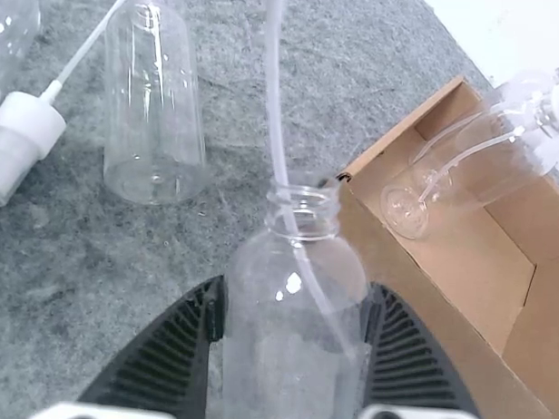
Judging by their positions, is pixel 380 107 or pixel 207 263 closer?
pixel 207 263

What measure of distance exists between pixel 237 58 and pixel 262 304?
0.604 ft

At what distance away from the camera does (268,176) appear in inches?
9.11

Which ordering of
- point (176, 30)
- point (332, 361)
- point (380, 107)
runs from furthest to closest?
point (380, 107)
point (176, 30)
point (332, 361)

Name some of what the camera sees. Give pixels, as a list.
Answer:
- loose clear bottle (154, 112)

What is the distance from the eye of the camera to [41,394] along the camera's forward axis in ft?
0.48

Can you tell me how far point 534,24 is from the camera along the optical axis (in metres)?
0.36

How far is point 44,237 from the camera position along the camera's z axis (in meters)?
0.17

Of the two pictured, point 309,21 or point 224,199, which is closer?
point 224,199

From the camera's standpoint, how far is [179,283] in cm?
18.3

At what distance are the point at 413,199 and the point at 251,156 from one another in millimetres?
111

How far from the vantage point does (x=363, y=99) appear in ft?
0.99

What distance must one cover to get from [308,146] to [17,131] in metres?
0.15

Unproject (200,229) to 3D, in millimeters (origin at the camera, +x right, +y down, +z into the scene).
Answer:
(-38, 10, 198)

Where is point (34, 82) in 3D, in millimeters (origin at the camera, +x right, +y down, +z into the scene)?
(-112, -58, 191)

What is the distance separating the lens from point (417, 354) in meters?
0.10

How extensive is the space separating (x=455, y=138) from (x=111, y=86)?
0.591 ft

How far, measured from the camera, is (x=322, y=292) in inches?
4.86
